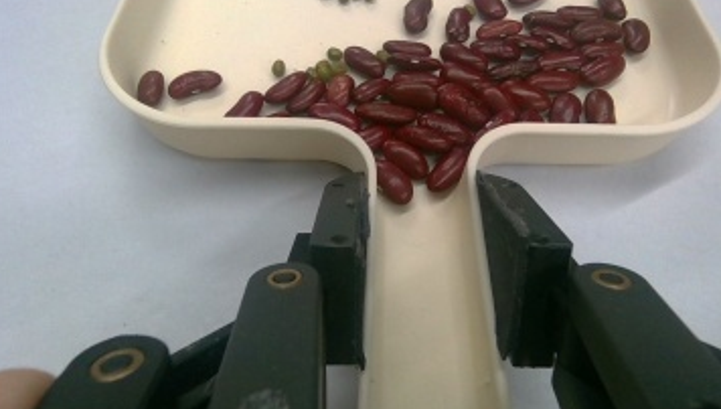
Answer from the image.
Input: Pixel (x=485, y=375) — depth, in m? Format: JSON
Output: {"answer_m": 0.084}
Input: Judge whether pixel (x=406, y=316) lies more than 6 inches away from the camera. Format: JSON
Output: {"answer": false}
